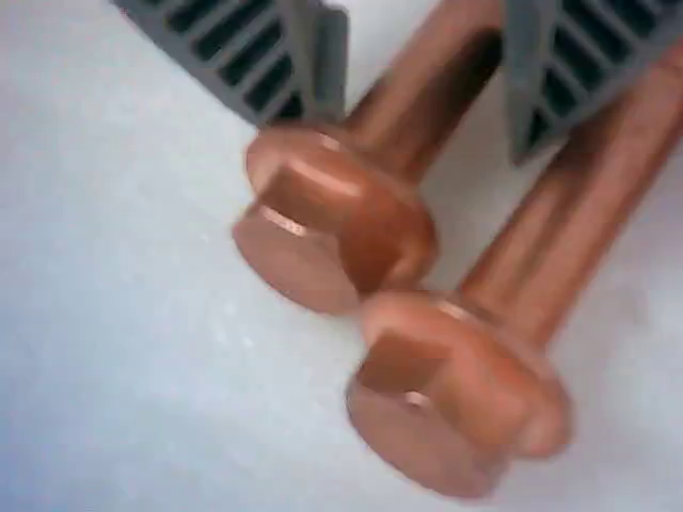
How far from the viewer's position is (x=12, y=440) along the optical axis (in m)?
0.136

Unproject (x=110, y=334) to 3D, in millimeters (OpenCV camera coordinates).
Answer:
(-58, 20, 122)

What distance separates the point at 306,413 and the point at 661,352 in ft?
0.359

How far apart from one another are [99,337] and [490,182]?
10.4 centimetres

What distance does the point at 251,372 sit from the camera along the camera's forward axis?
13.1 centimetres

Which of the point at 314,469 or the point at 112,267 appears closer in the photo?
the point at 112,267

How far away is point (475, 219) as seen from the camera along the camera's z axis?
0.395ft

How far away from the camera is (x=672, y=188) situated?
0.387 feet

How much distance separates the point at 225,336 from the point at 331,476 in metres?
0.069

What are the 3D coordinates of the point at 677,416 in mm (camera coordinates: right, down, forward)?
(117, 56, 167)

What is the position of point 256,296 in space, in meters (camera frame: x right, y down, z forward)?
(-0.021, 0.010, 0.120)

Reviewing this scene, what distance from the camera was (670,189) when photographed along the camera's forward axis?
11.8 centimetres

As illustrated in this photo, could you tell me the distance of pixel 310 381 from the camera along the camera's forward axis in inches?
5.36

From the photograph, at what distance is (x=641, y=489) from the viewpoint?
7.33 inches

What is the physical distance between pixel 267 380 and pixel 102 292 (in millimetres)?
48

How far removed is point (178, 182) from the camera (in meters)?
0.117

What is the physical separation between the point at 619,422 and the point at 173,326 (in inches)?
5.87

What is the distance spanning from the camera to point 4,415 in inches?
5.19

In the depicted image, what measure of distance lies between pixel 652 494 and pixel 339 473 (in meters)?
0.128
